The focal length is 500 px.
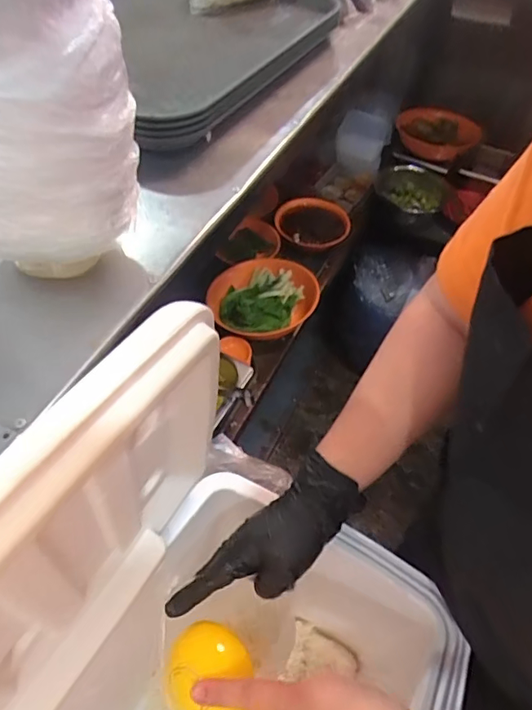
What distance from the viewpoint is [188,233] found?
44.4cm

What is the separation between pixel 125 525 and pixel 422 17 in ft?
4.339

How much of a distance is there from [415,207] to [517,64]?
0.452 m

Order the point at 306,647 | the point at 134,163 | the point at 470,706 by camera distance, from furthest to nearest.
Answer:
1. the point at 306,647
2. the point at 470,706
3. the point at 134,163

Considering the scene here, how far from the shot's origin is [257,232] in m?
1.101

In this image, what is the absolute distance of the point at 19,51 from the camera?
0.257m

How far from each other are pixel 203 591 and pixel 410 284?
114.8 cm

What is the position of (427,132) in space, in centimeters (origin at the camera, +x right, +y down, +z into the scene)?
(42.2, -57.9, 129.6)

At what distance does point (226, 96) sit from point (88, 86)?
10.34 inches

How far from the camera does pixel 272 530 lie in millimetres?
414

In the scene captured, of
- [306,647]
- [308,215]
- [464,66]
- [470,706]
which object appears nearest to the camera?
[470,706]

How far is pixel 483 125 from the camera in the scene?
1.298m

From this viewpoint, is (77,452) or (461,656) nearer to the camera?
(77,452)

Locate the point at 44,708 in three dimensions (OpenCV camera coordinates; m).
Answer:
(-0.166, 0.265, 0.372)

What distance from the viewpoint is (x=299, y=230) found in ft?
3.680

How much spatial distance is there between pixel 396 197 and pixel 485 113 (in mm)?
340

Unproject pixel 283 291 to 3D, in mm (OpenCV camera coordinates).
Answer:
(36, -130, 1024)

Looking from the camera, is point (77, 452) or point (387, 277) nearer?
point (77, 452)

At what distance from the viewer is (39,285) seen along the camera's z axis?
0.391 meters

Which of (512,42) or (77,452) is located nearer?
(77,452)

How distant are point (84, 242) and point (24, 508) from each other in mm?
197

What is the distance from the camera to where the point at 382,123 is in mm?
1212

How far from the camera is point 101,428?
25.5cm
